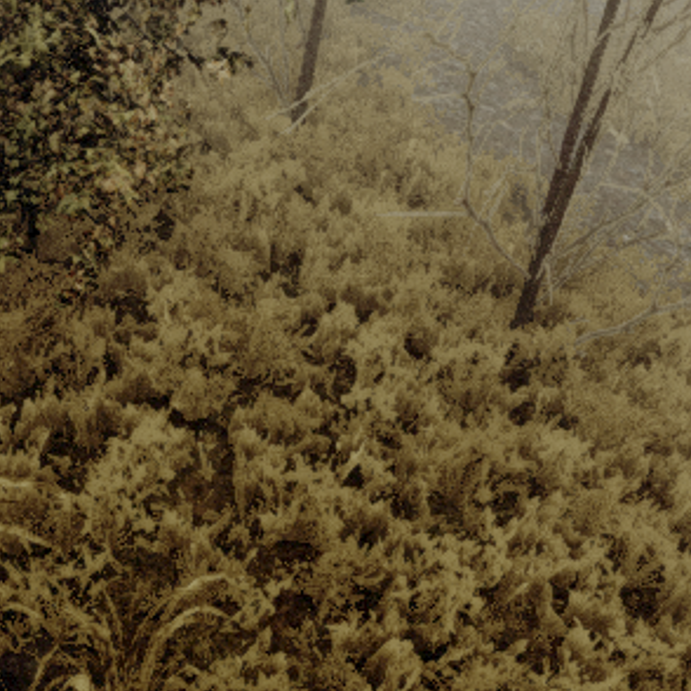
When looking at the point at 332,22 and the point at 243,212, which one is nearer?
the point at 243,212

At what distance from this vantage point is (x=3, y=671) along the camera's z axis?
4.00 metres

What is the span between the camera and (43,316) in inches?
201

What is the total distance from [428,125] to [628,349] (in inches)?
190

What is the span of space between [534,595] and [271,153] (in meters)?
5.41

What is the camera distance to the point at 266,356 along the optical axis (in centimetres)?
574

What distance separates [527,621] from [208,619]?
80.7 inches

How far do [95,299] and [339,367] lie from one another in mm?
2023

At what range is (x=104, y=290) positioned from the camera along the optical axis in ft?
20.4

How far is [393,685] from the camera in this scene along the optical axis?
3881mm

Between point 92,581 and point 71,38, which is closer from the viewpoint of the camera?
point 92,581

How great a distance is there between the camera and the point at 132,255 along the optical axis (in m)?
6.30

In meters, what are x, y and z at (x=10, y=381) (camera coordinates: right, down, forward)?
(-2.16, 0.25, 5.17)

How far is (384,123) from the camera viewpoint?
894 centimetres

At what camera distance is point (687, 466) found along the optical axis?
18.8 feet

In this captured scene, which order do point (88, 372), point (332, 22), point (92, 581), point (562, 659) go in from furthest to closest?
point (332, 22) → point (88, 372) → point (562, 659) → point (92, 581)

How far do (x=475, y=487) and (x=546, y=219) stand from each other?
269 centimetres

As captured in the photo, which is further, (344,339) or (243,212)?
(243,212)

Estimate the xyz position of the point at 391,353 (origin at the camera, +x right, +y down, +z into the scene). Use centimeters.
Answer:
(41, 8, 629)

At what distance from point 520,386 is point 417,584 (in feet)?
8.14

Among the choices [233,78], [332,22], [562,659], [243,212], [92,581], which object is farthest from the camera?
[332,22]

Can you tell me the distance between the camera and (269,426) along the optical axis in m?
5.18

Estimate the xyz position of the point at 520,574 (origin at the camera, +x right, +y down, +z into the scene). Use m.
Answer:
(1.12, 1.46, 4.63)
